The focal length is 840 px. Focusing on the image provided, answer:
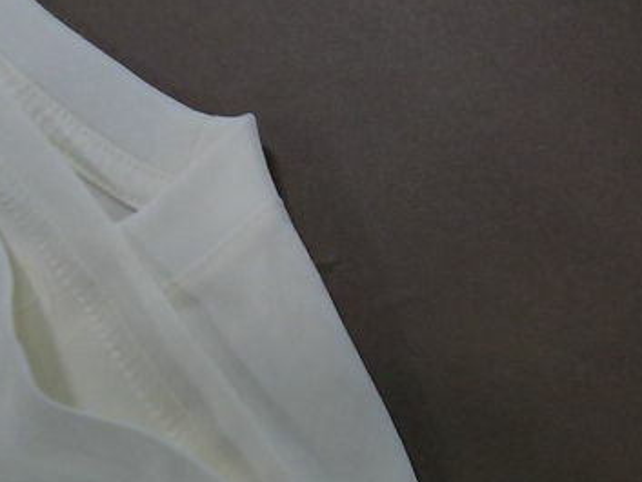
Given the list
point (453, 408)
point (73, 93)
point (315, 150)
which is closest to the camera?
point (453, 408)

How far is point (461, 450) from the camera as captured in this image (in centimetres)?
17.3

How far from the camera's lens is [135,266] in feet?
0.657

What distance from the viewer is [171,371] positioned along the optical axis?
0.625 feet

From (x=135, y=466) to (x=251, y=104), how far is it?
9.0 cm

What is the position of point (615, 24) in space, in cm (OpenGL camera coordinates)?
(6.4, 4.7, -18.7)

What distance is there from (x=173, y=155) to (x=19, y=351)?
0.198 feet

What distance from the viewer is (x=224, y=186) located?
197mm

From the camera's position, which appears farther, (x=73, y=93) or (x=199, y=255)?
(x=73, y=93)

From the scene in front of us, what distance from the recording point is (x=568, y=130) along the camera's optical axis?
0.184m

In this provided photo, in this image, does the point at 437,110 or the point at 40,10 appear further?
the point at 40,10

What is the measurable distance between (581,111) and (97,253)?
0.116 meters

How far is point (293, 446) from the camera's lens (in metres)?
0.178

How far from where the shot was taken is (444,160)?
191mm

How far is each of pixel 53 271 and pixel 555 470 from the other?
126 millimetres

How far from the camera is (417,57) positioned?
19.9 centimetres

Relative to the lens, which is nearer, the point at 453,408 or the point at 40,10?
the point at 453,408

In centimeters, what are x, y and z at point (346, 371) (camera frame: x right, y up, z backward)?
(0.6, -2.8, -18.1)

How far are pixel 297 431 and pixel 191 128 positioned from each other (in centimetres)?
7.9

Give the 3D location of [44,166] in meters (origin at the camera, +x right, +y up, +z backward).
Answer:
(-0.069, 0.018, -0.215)

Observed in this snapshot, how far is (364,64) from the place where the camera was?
0.202 m

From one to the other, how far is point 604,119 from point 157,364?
113mm

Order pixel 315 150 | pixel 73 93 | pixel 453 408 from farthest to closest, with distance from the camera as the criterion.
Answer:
pixel 73 93 > pixel 315 150 > pixel 453 408
